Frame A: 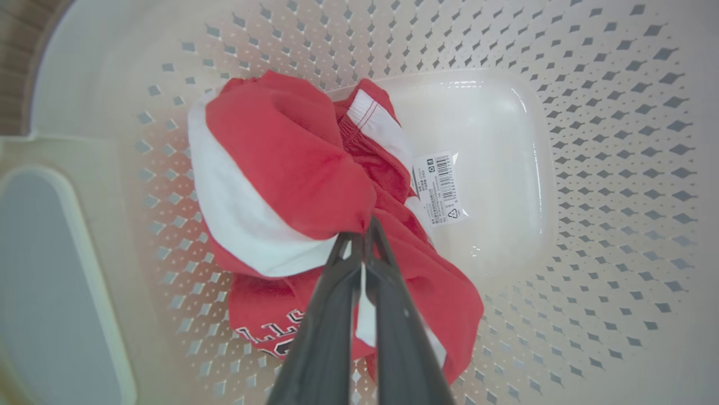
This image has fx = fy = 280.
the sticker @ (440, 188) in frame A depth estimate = 251 mm
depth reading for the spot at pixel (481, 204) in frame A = 253 mm
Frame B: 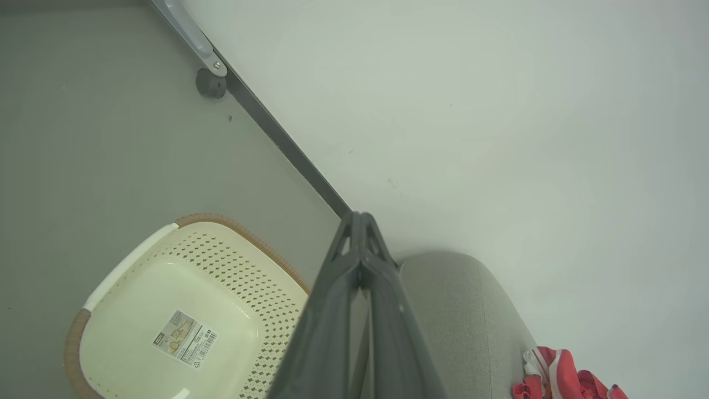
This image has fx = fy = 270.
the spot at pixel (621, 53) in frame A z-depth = 157 mm
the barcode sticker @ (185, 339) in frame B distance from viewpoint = 412 mm
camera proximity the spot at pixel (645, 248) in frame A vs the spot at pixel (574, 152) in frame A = the spot at pixel (645, 248) in frame A
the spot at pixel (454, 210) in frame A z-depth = 252 mm
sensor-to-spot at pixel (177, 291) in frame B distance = 427 mm
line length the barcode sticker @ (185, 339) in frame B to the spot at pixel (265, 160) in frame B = 413 mm
